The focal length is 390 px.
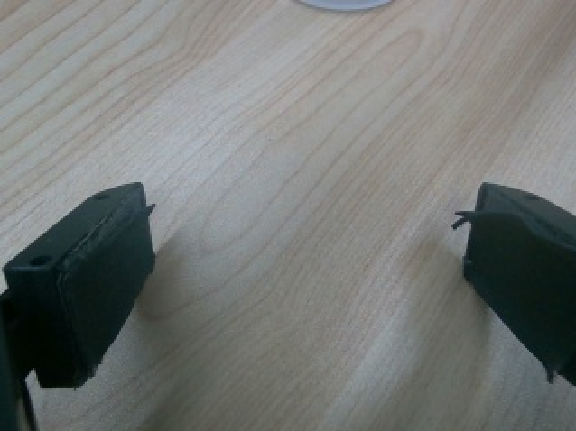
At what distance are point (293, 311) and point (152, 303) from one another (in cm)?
3.5

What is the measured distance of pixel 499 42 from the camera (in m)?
0.135

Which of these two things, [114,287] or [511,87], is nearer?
[114,287]

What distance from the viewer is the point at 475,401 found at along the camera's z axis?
89 mm

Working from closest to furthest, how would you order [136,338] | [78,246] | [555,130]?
[78,246] → [136,338] → [555,130]

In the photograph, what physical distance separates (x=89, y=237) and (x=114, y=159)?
4.9 cm

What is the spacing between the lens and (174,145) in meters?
0.115

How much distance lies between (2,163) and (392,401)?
0.403 ft

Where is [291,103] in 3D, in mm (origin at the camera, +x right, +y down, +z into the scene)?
(1, -35, 122)

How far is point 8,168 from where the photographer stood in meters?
0.110

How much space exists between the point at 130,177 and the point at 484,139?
0.105m

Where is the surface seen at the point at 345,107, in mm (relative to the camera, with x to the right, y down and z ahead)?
(18, -34, 122)

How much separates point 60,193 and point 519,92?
143 mm

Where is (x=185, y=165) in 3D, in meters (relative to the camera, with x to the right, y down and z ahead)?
(-0.030, -0.015, 0.112)

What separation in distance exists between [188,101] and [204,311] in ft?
0.213

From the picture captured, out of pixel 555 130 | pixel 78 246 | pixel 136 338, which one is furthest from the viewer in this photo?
pixel 555 130

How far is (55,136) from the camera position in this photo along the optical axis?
11.5 cm

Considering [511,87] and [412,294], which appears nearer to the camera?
[412,294]

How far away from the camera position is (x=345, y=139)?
0.117m

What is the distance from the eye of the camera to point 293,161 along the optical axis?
11.3 centimetres

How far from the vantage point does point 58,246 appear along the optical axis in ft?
0.214

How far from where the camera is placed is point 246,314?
0.096m

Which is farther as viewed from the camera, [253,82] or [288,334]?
[253,82]
